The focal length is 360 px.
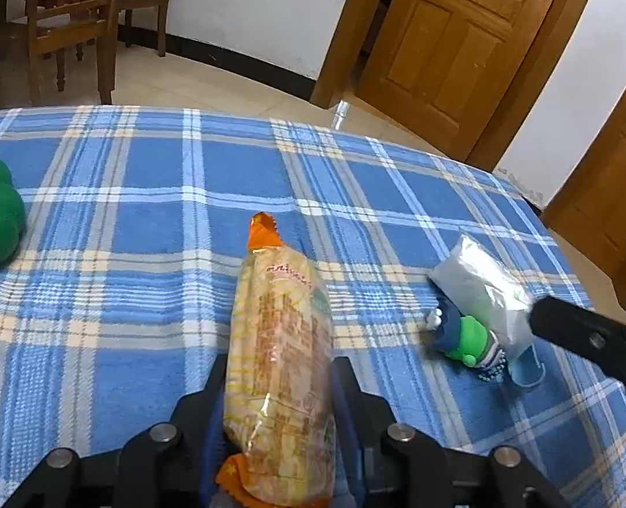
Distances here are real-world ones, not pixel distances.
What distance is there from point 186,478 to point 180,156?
187 millimetres

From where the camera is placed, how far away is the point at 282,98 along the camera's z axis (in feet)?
5.585

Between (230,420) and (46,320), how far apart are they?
0.289ft

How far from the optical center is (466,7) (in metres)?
1.397

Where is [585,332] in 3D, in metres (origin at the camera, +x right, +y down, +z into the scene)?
(0.107, 0.028, 0.106)

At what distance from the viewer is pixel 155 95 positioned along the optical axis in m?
1.399

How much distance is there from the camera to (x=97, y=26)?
911mm

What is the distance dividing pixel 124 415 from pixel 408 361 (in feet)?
0.393

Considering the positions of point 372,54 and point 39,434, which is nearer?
point 39,434

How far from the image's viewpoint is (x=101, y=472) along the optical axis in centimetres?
5.8

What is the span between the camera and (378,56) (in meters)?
1.833

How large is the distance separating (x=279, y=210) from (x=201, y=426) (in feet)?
0.446

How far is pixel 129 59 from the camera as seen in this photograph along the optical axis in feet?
5.443

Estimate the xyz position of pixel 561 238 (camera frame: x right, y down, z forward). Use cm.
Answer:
(149.8, -11.4, 176.1)

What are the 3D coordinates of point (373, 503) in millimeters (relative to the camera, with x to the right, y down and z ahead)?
(14, 54, 62)

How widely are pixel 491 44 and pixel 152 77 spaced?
174.2cm

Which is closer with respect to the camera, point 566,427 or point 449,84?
point 566,427

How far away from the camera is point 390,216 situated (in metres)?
0.226

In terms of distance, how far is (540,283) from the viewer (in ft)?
0.779

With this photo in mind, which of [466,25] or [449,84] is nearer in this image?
[466,25]

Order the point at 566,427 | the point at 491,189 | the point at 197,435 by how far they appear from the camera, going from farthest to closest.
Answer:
1. the point at 491,189
2. the point at 566,427
3. the point at 197,435

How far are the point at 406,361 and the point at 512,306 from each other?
0.204 ft

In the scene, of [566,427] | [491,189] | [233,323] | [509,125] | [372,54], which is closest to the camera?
[233,323]
